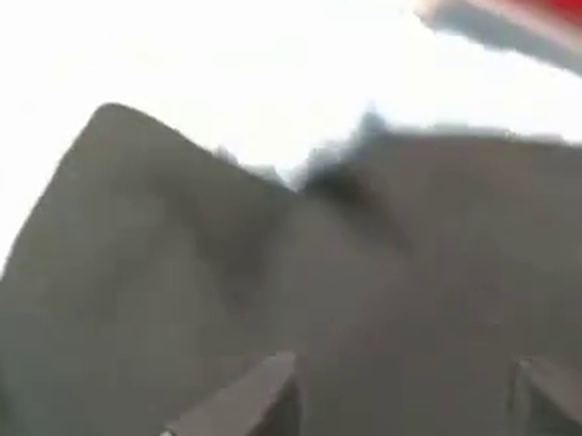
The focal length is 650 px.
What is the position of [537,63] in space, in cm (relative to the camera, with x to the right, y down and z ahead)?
(13.9, -8.7, 36.5)

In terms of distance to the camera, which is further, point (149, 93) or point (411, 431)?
point (149, 93)

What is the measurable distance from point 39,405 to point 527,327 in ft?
0.770

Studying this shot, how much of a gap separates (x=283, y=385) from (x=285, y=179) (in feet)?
0.891

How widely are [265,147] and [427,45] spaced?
0.368 ft

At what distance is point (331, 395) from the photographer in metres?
0.293

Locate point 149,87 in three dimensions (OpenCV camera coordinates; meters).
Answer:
(-0.085, -0.078, 0.411)

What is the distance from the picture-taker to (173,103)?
40.3cm

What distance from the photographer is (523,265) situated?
0.310 meters

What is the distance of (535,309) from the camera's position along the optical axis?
0.984 ft

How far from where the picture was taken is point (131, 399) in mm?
308

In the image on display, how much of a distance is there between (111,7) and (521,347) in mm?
327

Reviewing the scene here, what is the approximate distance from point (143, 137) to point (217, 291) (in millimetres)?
109

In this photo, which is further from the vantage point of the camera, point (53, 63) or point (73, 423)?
point (53, 63)

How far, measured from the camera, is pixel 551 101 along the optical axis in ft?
1.163

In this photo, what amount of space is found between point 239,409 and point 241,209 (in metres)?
0.266

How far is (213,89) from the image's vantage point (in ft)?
1.319

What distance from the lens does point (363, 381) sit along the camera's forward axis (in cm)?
29.4

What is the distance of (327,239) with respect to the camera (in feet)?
1.078

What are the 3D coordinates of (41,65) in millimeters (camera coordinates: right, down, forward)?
(-154, -94, 429)
